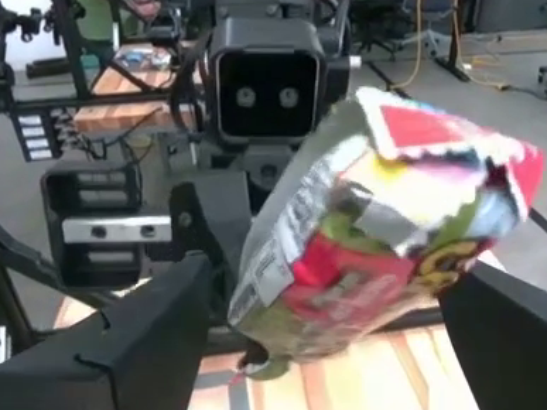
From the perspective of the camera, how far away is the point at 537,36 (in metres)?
5.294

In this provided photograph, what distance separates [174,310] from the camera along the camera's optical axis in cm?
7.9

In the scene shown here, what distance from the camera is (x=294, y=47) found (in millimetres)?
183

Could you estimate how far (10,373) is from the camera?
0.041 m

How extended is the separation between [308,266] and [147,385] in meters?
0.030

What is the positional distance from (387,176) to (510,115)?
3.999 metres

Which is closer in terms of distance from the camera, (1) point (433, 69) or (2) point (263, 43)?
(2) point (263, 43)

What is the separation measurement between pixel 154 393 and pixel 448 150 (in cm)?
5.7

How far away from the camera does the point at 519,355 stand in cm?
7.5

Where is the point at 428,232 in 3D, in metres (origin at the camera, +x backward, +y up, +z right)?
(-0.060, -0.004, 0.020)

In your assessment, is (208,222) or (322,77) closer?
(208,222)

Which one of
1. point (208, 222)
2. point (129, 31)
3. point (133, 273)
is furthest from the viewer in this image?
point (129, 31)

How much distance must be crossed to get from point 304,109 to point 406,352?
1.822 ft

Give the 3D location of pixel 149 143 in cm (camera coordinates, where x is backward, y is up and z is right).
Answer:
(-290.3, 38.5, -77.5)

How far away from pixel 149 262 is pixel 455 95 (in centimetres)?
420.6

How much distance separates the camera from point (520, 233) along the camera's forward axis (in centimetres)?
223.7

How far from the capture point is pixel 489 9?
16.891ft

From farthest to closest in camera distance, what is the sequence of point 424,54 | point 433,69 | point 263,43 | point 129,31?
point 424,54 > point 433,69 > point 129,31 > point 263,43

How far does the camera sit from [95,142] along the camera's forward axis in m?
1.671

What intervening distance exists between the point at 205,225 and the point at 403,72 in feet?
15.630

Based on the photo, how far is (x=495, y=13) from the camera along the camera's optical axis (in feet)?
16.952

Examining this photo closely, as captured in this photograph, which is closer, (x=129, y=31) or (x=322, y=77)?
(x=322, y=77)

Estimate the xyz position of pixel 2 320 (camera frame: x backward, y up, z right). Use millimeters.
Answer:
(-593, -145, -343)
